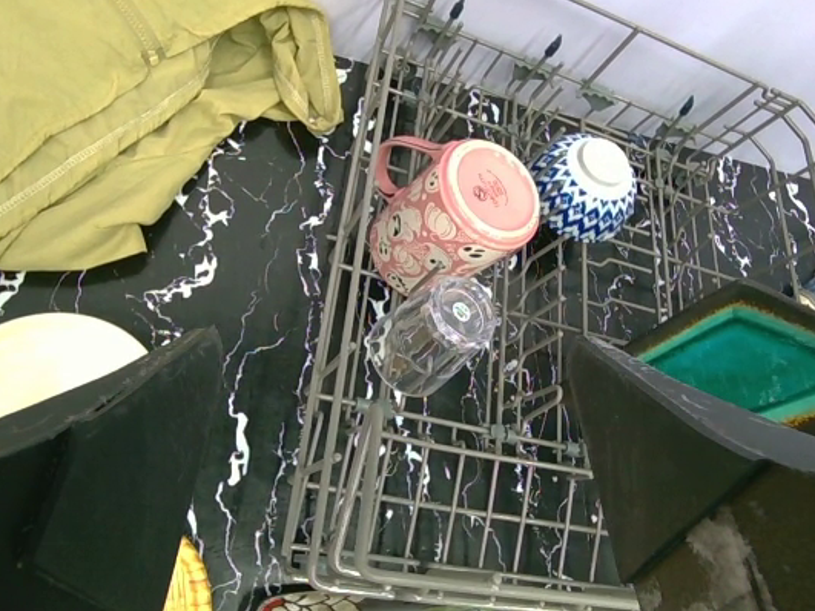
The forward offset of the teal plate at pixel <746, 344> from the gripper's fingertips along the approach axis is 0.144 metres.
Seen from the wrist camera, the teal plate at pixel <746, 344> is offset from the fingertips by 0.233 metres right.
